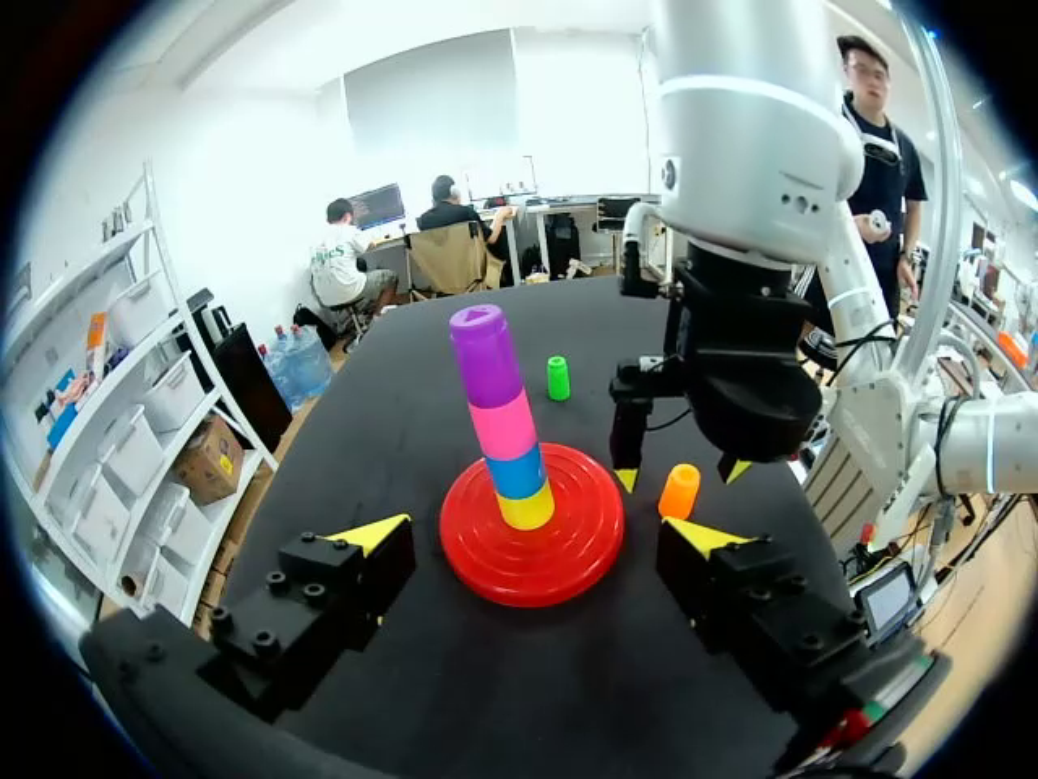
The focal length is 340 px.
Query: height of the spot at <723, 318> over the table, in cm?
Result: 21.4 cm.
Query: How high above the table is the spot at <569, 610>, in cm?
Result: 0.0 cm.
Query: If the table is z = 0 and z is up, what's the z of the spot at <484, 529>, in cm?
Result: 2.5 cm.
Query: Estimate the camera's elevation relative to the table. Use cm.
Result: 28.3 cm.
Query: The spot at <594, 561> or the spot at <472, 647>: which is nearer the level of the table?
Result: The spot at <472, 647>.
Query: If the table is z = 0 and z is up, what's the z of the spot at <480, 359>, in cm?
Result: 18.8 cm.
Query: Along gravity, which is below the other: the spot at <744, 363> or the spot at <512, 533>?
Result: The spot at <512, 533>.
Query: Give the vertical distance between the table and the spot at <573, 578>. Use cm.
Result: 2.3 cm.
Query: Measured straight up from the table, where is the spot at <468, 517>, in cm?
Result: 2.5 cm.
